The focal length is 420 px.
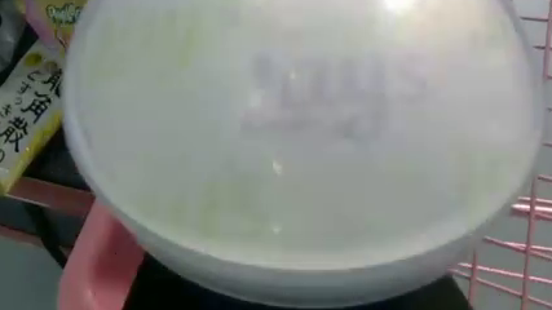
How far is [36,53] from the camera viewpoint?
464 mm

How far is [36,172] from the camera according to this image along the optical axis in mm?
433

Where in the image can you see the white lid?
[299, 97]

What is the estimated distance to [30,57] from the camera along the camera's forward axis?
0.463 metres

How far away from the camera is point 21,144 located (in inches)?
16.48

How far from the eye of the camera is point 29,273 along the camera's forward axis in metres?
0.950

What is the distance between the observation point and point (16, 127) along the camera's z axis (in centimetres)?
42.7

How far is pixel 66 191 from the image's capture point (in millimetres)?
426

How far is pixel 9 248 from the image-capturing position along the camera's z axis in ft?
3.221
